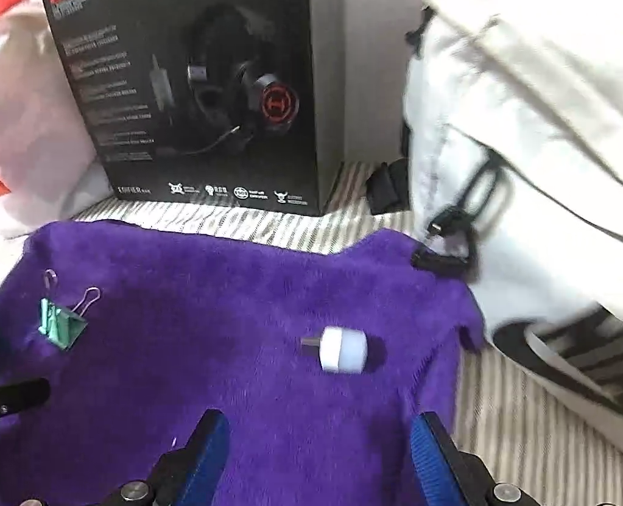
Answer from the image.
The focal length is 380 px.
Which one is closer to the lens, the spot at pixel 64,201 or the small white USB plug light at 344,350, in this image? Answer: the small white USB plug light at 344,350
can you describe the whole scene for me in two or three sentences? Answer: a purple cloth is spread over a striped fabric surface, with a binder clip and a small white plug-like object lying on it. behind it stands a black headset box, and a white bag with a black swoosh is on the right. the gripper's blue and black fingers reach in from the bottom.
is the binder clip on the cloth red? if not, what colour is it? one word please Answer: green
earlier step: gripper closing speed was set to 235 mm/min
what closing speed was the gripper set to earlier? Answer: the gripper closing speed was set to 235 mm/min.
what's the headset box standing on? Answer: the striped fabric
